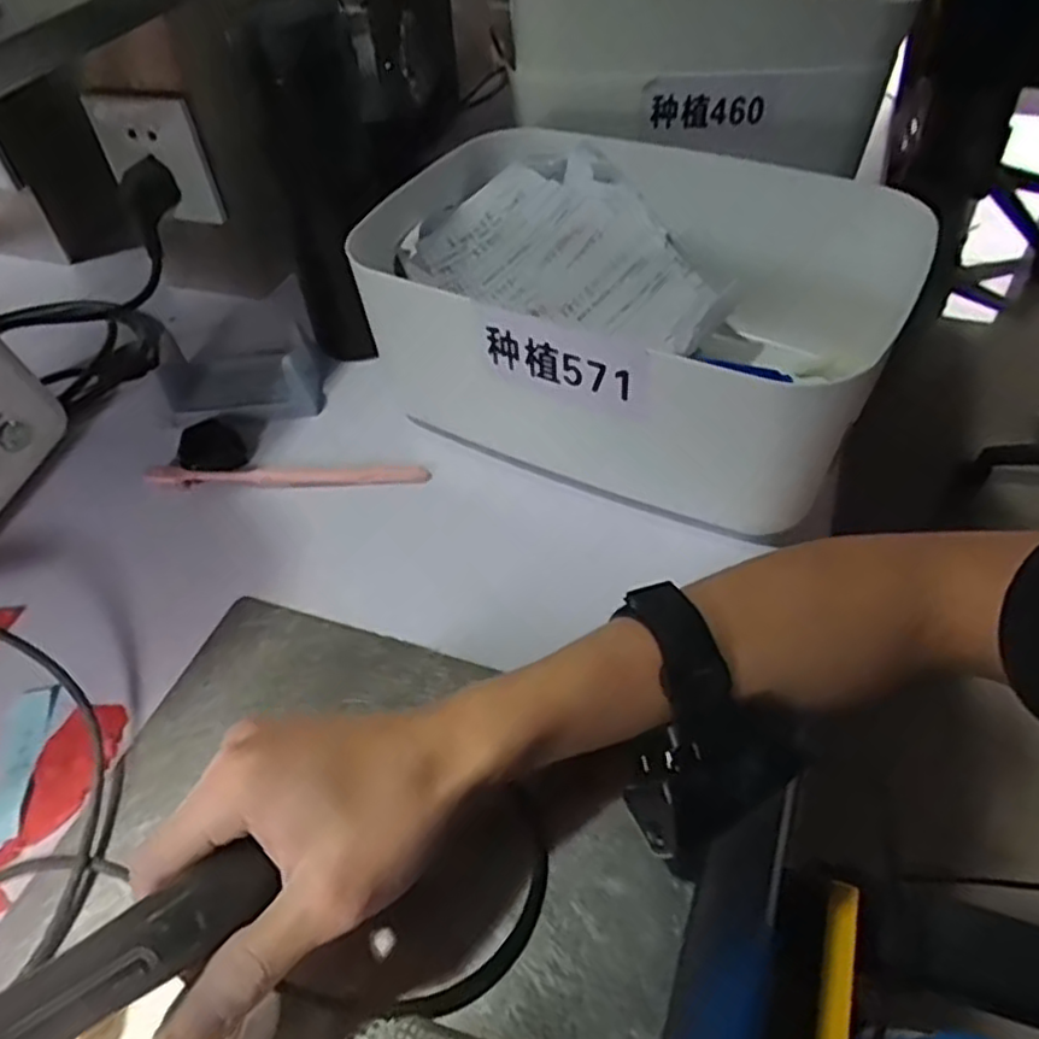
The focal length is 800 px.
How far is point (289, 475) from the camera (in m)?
0.49
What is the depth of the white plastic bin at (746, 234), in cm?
49.5
